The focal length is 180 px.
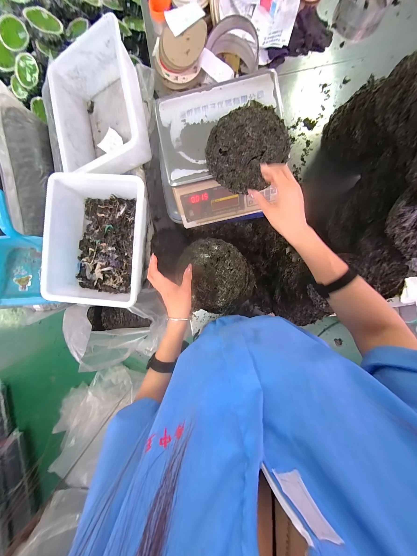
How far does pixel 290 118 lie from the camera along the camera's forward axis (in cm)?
74.4

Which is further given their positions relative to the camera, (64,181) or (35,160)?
(35,160)

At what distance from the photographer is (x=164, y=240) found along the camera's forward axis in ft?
1.997

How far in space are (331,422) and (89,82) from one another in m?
1.012

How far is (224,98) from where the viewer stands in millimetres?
470

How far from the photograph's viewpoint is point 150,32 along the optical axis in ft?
2.446

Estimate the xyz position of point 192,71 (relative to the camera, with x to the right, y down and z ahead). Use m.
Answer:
(-0.051, -0.677, 0.600)

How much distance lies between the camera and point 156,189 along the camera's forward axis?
62.7 cm

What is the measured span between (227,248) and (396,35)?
3.626ft

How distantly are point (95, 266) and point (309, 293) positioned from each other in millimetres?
701

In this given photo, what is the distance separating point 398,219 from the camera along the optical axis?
450 millimetres

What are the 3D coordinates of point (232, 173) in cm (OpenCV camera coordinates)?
(6.0, -25.9, 45.3)

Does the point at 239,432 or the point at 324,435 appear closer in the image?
the point at 324,435

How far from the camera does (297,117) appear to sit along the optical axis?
74.1cm

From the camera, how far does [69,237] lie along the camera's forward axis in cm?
55.7

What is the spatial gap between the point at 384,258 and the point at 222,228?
0.502 meters

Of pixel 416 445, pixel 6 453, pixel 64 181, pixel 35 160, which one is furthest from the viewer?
pixel 6 453

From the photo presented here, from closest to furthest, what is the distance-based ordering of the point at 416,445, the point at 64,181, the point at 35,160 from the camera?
the point at 416,445, the point at 64,181, the point at 35,160

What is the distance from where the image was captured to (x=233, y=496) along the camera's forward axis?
0.488 feet

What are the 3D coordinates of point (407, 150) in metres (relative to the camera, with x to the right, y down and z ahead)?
(0.484, -0.309, 0.446)

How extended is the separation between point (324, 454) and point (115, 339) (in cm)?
112.6

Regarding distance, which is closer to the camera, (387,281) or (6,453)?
(387,281)

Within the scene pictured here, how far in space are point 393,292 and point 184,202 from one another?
722 millimetres
